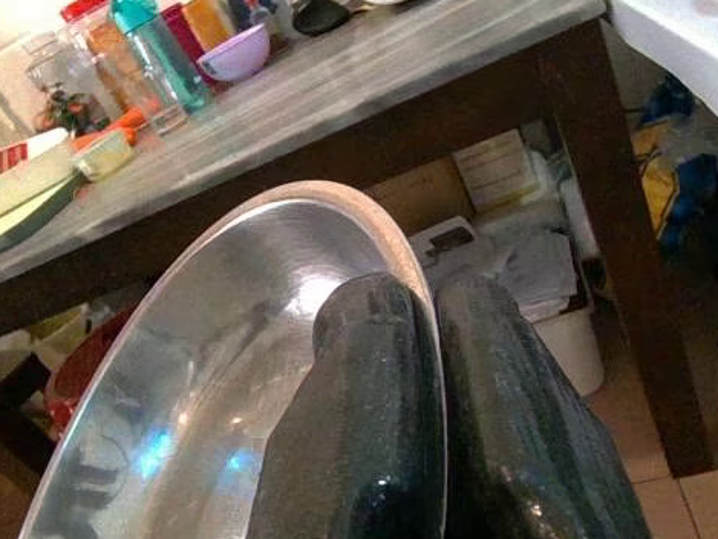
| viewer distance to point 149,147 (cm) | 97.5 |
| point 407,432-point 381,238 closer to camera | point 407,432 |
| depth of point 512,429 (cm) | 6.3 |
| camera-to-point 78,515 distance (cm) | 18.8 |
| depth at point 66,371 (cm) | 106.1 |
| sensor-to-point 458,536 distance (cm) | 6.6 |
